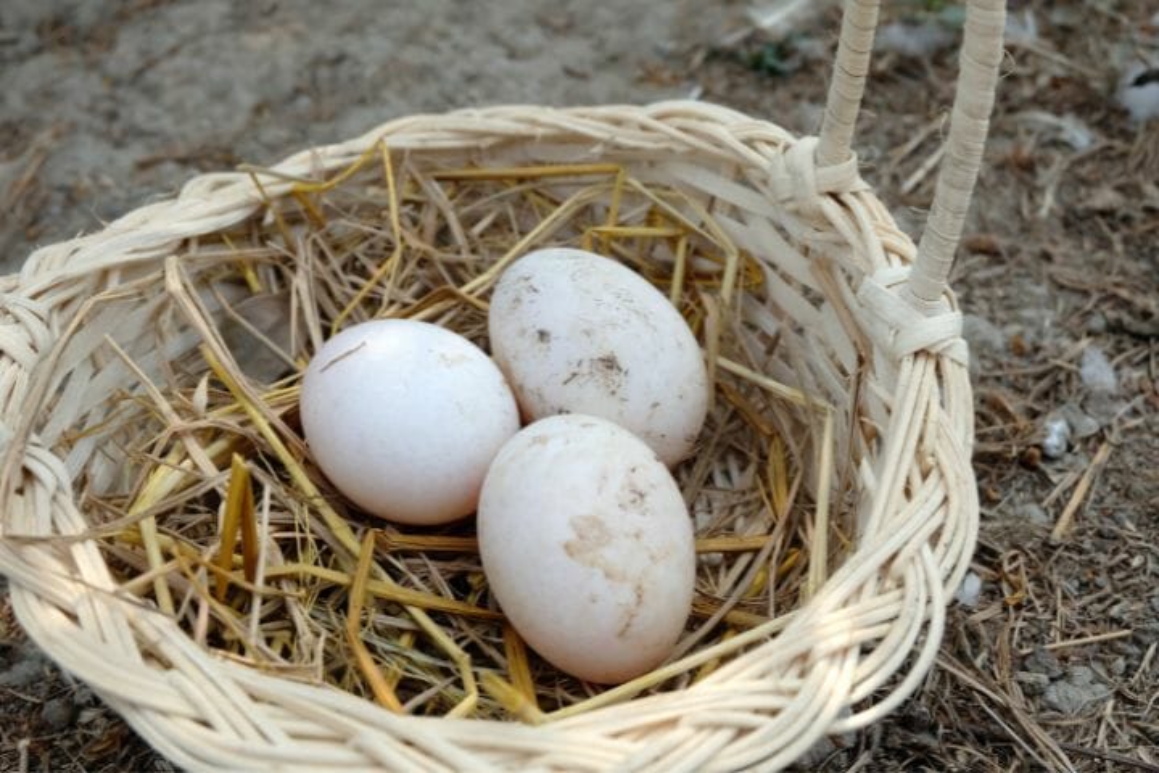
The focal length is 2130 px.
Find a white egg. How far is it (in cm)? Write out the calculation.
Location: (588, 546)
Edges: (543, 421), (633, 675)
Apparent span = √((633 - 543)² + (675 - 421)²) = 269 px
Actual span ≈ 5.9 cm
Depth = focal length × actual span / apparent span = 2130 × 5.9 / 269 = 46.7 cm
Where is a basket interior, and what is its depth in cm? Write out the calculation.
Location: (443, 272)
Edges: (37, 434), (881, 350)
Apparent span = √((881 - 37)² + (434 - 350)²) = 848 px
Actual span ≈ 21.5 cm
Depth = focal length × actual span / apparent span = 2130 × 21.5 / 848 = 54.0 cm
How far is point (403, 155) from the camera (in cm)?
57.3
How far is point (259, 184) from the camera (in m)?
0.553
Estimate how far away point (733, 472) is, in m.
0.551
